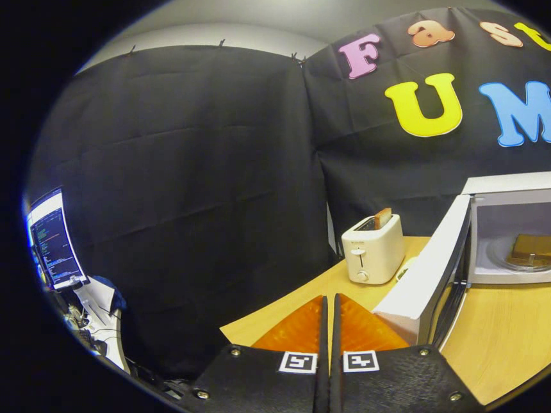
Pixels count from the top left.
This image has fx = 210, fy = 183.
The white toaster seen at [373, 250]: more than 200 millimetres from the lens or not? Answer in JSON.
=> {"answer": true}
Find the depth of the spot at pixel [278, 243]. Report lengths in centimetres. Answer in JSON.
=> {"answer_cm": 93.2}
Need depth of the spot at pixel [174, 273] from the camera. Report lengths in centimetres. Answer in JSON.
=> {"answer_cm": 71.1}
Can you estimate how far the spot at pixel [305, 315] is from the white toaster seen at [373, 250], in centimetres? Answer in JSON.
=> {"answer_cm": 41.8}
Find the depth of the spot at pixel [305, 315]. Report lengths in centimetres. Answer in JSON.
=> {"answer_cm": 10.9}
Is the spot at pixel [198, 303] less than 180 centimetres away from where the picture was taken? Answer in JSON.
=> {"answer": true}
